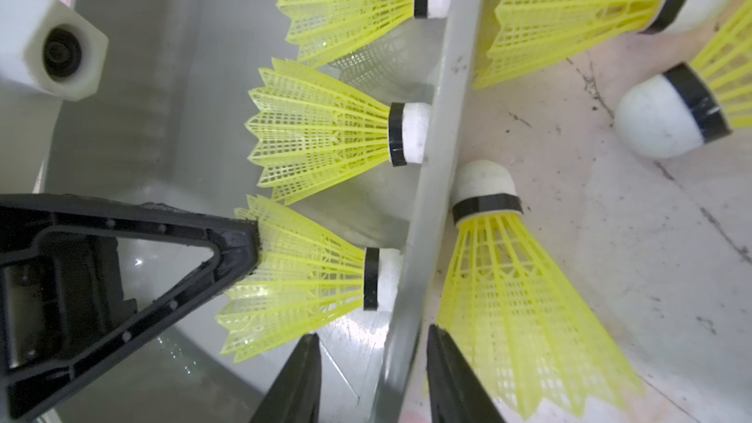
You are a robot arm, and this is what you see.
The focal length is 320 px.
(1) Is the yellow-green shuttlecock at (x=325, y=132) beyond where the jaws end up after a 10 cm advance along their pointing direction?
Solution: no
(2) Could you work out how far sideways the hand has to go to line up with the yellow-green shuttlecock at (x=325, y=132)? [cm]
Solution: left 1.9
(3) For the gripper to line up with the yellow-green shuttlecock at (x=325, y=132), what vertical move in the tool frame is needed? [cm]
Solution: up 4.2
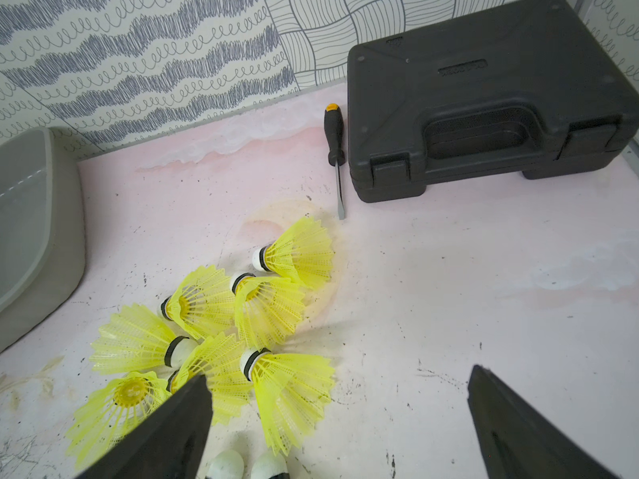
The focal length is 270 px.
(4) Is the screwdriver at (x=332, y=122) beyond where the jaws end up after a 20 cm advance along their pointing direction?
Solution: yes
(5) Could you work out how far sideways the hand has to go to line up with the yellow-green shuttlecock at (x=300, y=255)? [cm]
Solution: left 3.4
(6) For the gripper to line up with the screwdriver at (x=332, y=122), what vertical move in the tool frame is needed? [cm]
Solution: up 5.5
